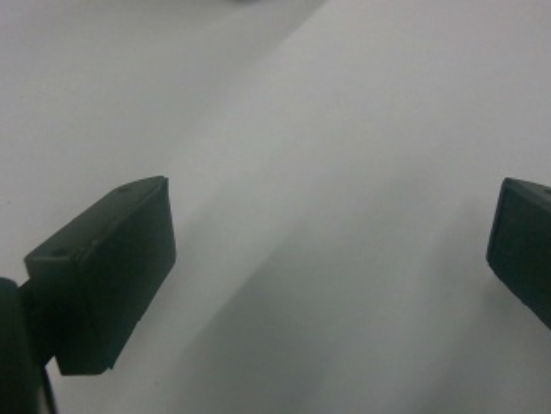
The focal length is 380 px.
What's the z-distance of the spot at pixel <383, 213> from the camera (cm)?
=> The camera is 11.8 cm from the spot at pixel <383, 213>.
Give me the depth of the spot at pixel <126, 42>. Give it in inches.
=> Approximately 7.9 in.
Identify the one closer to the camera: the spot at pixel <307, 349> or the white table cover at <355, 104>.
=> Looks like the spot at pixel <307, 349>.
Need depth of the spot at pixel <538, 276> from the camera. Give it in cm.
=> Roughly 6.4 cm.
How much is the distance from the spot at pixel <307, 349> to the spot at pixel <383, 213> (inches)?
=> My estimate is 1.9 in.
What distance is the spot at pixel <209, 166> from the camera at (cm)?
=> I'd say 14.5 cm.
